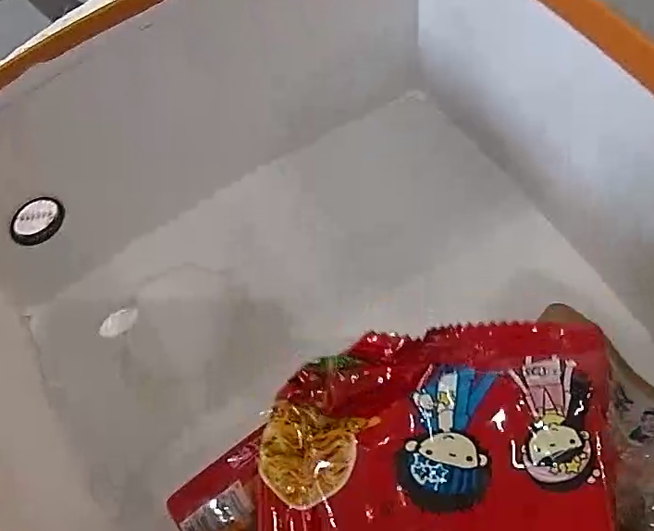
Seen from the camera, the point at x=86, y=449 lies at a depth of 24.2 cm.
The point at x=561, y=6 sits 20.9 cm from the camera.
Measured from the camera, the point at x=119, y=110 sits behind the point at x=410, y=385 by 12.3 cm.
